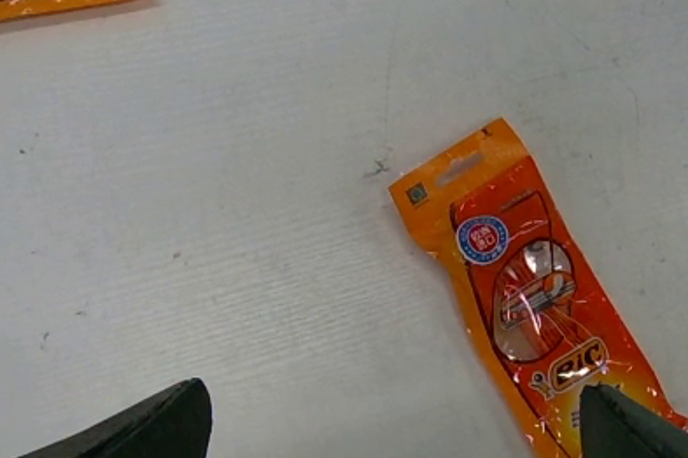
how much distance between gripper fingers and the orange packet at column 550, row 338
19.3cm.
